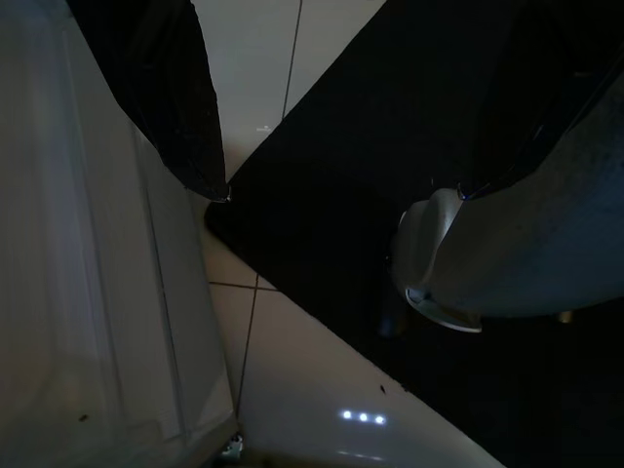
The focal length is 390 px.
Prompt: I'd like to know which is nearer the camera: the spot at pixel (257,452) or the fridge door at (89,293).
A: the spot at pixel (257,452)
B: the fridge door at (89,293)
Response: B

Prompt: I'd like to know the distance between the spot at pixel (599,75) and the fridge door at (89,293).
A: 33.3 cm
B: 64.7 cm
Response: A

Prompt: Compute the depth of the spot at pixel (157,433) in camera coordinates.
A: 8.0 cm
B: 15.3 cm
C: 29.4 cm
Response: C

